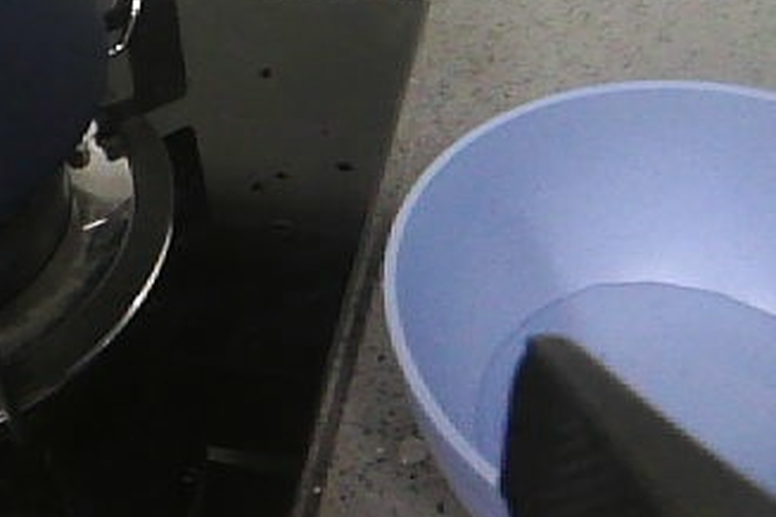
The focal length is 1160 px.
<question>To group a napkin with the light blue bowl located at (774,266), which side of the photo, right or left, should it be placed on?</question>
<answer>right</answer>
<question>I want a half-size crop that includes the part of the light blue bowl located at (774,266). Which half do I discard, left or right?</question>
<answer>left</answer>
